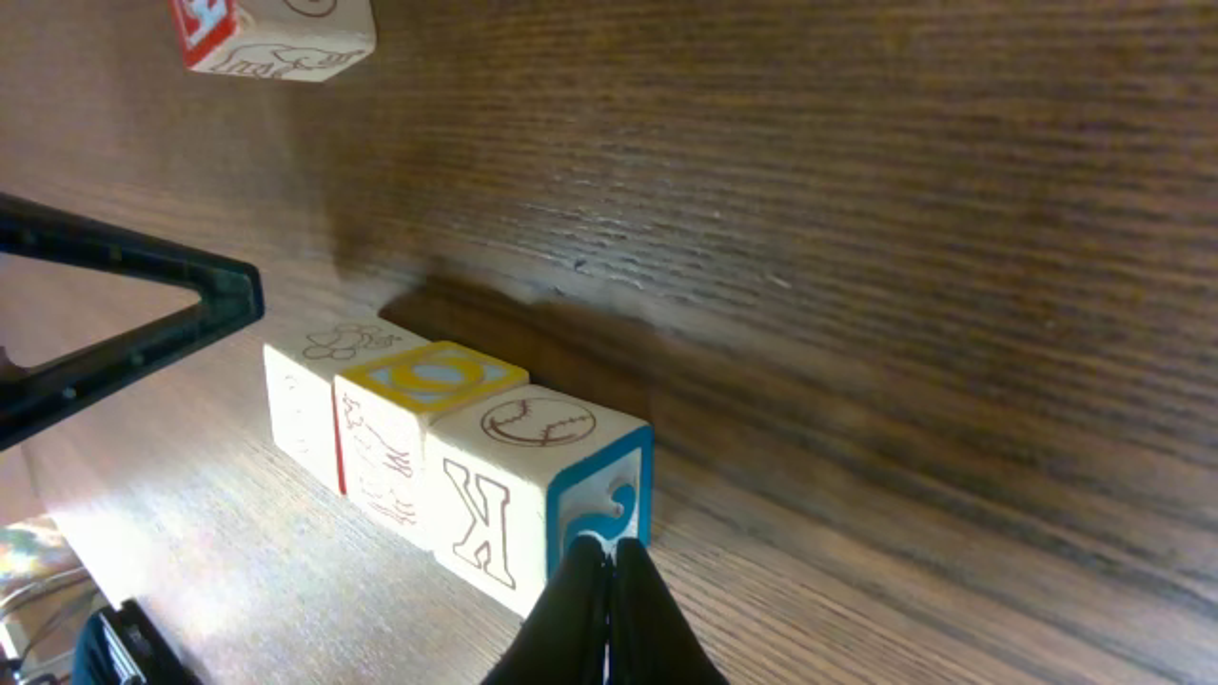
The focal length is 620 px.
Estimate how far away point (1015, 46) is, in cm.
7.0
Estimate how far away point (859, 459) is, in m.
0.09
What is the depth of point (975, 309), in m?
0.08
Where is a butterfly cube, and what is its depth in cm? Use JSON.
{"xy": [539, 457], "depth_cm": 10.2}
